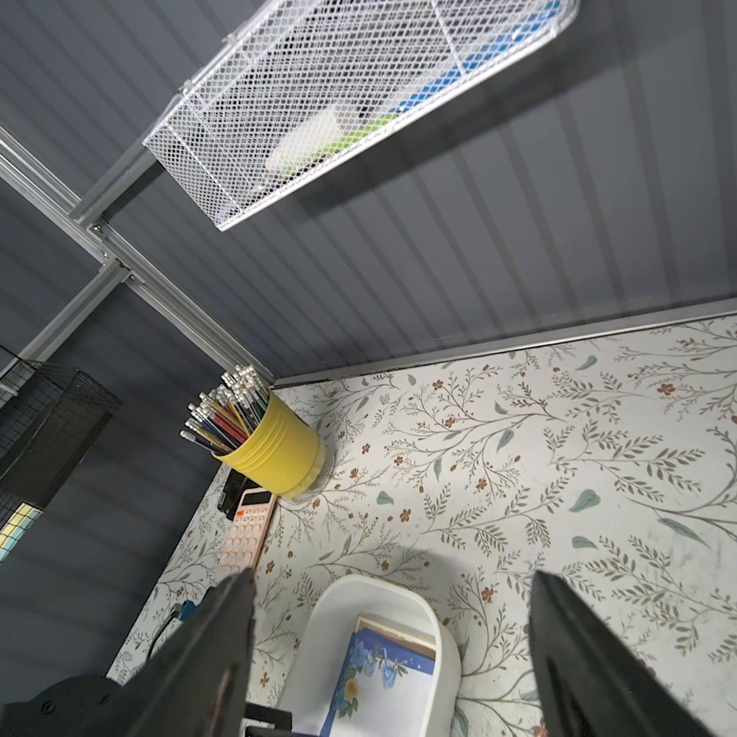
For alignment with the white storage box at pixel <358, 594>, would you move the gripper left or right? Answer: left
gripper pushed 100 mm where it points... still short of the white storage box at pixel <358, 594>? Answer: yep
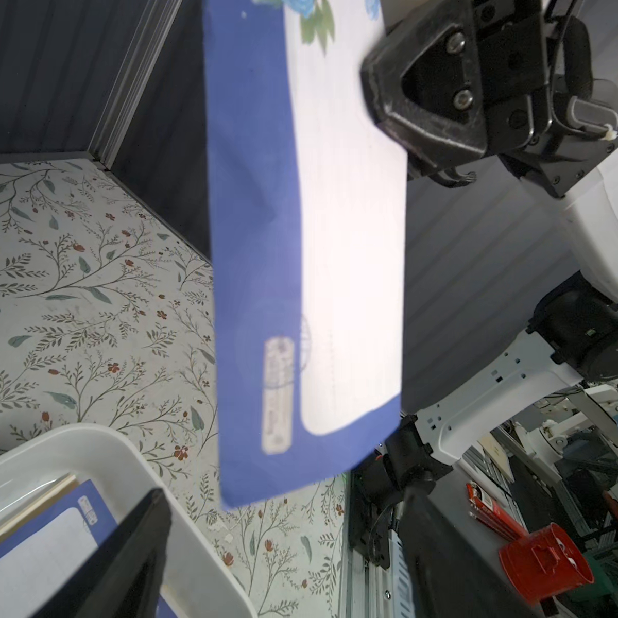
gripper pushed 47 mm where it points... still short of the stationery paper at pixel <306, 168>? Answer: nope
